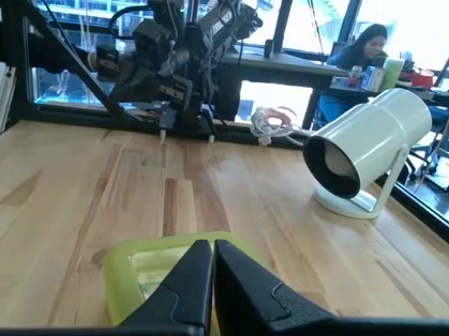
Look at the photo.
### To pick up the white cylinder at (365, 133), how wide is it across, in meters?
About 0.120 m.

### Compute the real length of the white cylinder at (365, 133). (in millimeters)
It measures roughly 197 mm.

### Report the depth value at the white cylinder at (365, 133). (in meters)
I'd estimate 0.453 m.

